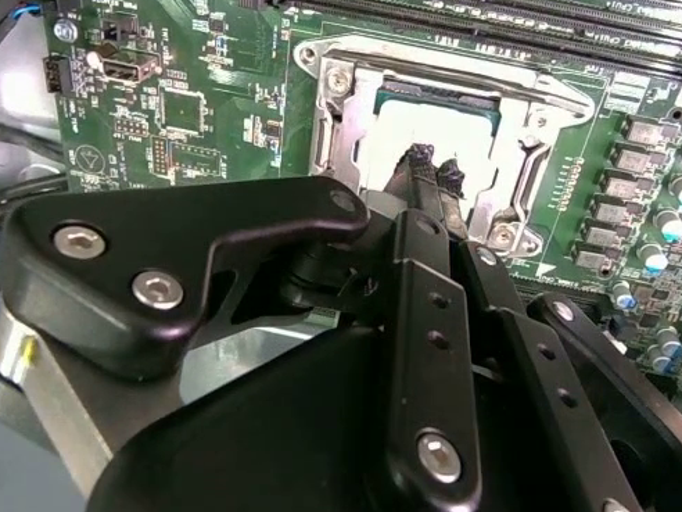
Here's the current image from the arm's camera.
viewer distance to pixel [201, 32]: 189 mm
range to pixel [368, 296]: 107 mm
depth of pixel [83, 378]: 71 mm
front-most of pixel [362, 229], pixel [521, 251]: pixel [362, 229]
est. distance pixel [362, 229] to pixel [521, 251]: 120 mm
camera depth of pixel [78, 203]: 81 mm
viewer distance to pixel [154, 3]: 186 mm
